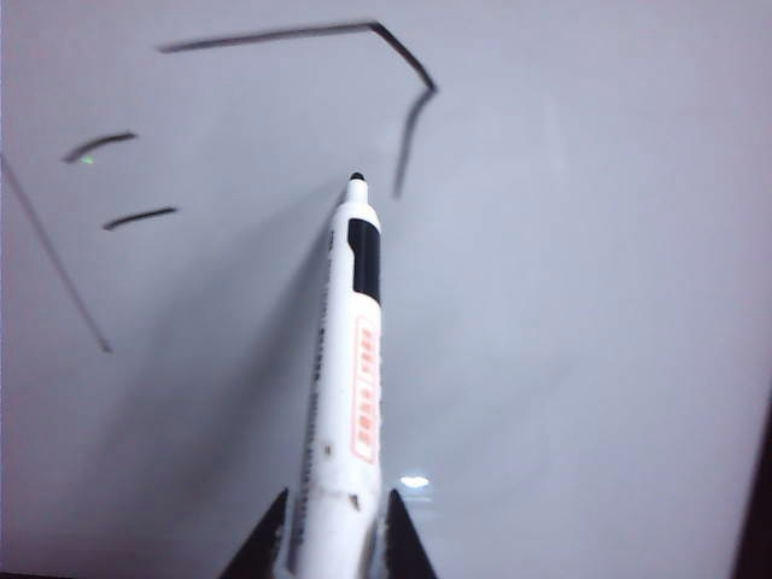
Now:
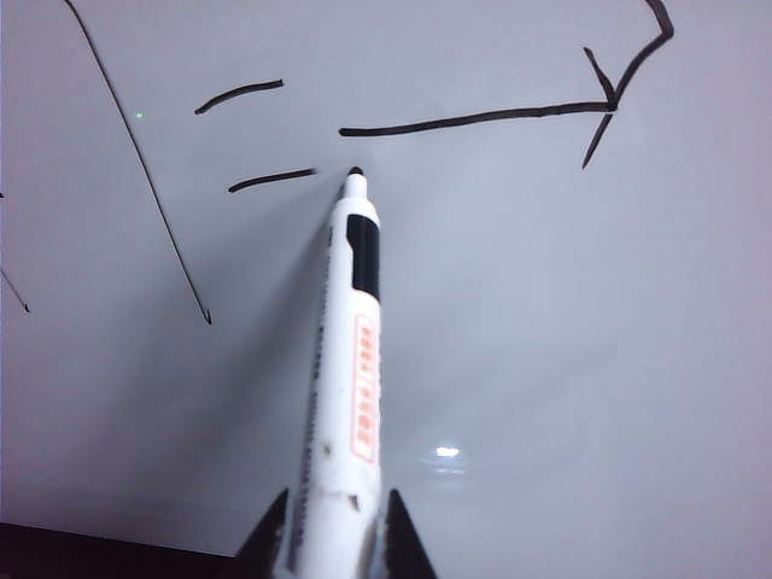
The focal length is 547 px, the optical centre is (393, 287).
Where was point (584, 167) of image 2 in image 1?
[399, 199]
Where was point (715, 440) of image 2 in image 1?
[566, 436]
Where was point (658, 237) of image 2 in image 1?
[471, 256]
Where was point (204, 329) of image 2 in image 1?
[104, 357]
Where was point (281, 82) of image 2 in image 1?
[137, 135]
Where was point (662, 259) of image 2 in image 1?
[480, 275]
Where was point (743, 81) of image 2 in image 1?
[504, 126]
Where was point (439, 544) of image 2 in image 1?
hidden
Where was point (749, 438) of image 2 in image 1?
[593, 432]
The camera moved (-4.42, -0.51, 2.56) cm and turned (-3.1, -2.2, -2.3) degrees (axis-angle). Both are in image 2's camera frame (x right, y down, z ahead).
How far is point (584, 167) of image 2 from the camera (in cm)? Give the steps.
Same point in image 1: (399, 199)
Lens distortion: small
Corrected for the turn = (399, 199) rotated by (3.1, 2.2, 2.3) degrees = (424, 169)
Parallax in x = 424 - 584 = -160 px
Pixels from centre = 424 - 393 = 31 px
Depth = (focal length * move right - pixels from centre * move ahead) / parallax = (547 * (-4.42) - 31 * 2.56) / (-160) = (-2417.74 - 79.36) / (-160) = -2497.1 / (-160) = 15.6 cm
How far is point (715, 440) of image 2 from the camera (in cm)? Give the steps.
Same point in image 1: (566, 436)
Lens distortion: small
Corrected for the turn = (566, 436) rotated by (3.1, 2.2, 2.3) degrees = (581, 414)
Parallax in x = 581 - 715 = -134 px
Pixels from centre = 581 - 393 = 188 px
Depth = (focal length * move right - pixels from centre * move ahead) / parallax = (547 * (-4.42) - 188 * 2.56) / (-134) = (-2417.74 - 481.28) / (-134) = -2899.02 / (-134) = 21.6 cm
